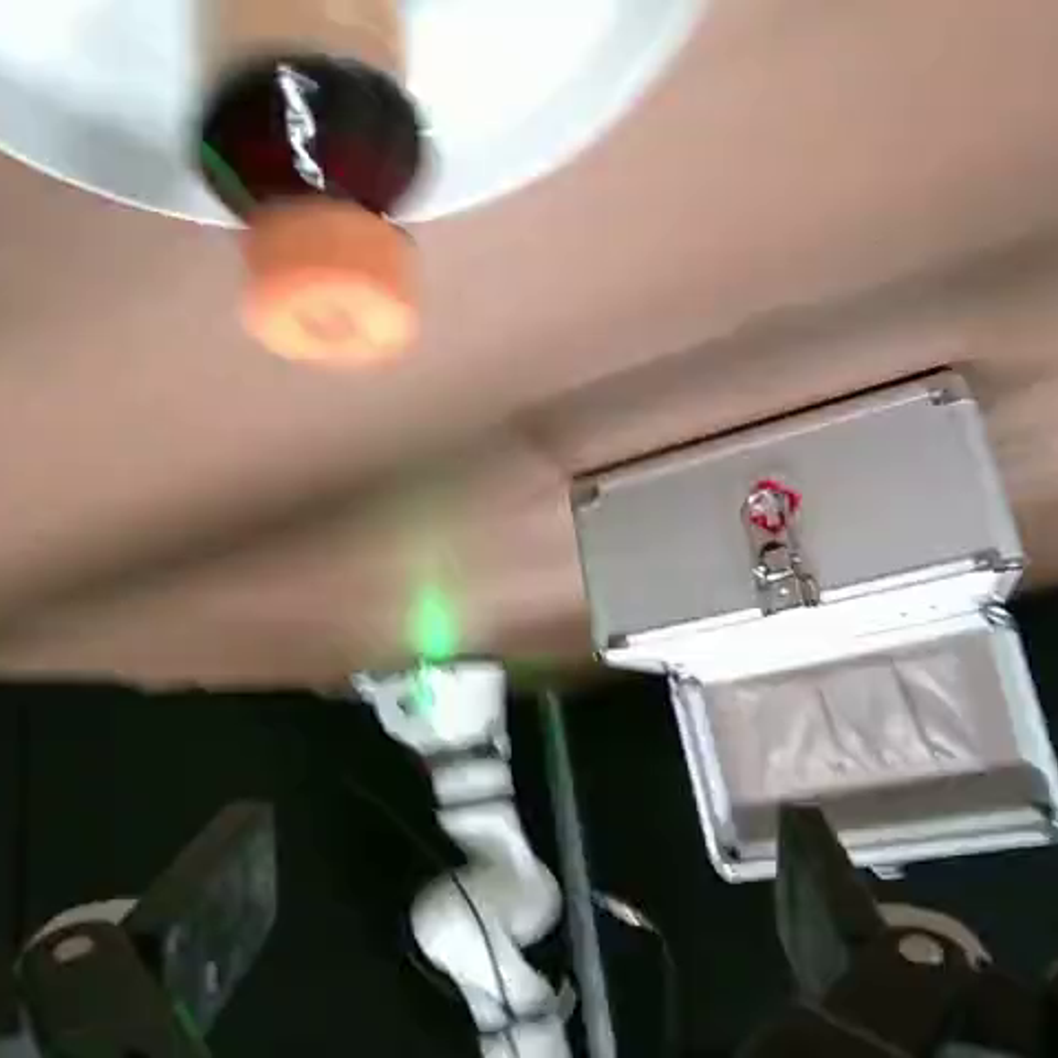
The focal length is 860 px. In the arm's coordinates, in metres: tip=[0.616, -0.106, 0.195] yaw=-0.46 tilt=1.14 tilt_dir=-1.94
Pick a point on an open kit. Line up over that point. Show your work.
Open kit: at (834, 591)
Going straight down, the gripper lands at: (401, 40)
Offset right in the picture ≈ 0.169 m
Offset up in the picture ≈ -0.303 m
Picture right, in the arm's axes = (cos(yaw), sin(yaw)) = (cos(-0.46), sin(-0.46)) = (0.896, -0.444)
Picture up, in the arm's axes = (-sin(yaw), cos(yaw)) = (0.444, 0.896)
Move = offset right × picture right + offset up × picture up = 0.169 × (0.896, -0.444) + (-0.303) × (0.444, 0.896) = (0.017, -0.347) m
New position = tip + move = (0.616, -0.106) + (0.017, -0.347) = (0.633, -0.453) m
Length of the move = √(0.017² + (-0.347)²) = 0.347 m
Lined up before moving (within 0.02 m)? 0.347 ≥ 0.02, so no
